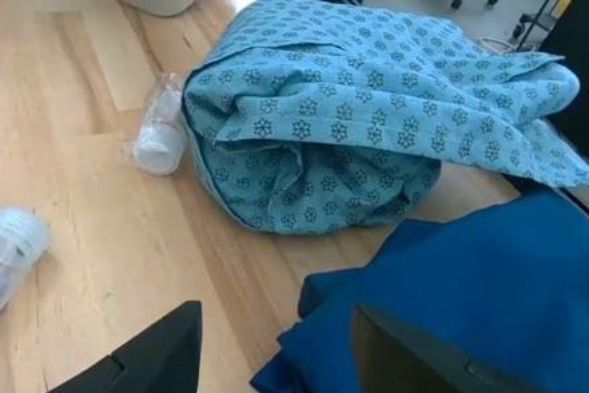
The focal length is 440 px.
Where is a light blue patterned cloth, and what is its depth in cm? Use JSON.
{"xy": [381, 114], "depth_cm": 21.8}
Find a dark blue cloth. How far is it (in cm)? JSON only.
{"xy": [514, 333], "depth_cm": 20.1}
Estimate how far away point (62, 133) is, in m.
0.321
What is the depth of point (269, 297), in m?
0.255
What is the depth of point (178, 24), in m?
0.456
